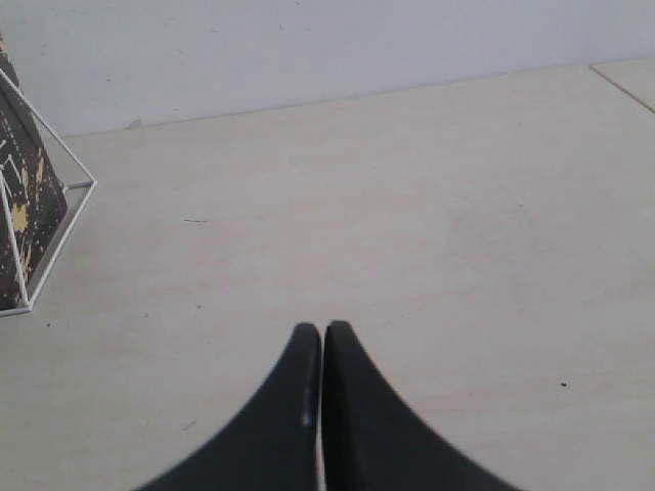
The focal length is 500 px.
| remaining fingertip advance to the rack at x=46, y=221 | 13.1in. |
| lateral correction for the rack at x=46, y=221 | Left. |
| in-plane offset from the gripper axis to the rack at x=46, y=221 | Left 9.8in, down 3.4in. |
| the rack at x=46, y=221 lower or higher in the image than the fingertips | Higher. |
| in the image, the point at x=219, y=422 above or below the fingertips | Below. |
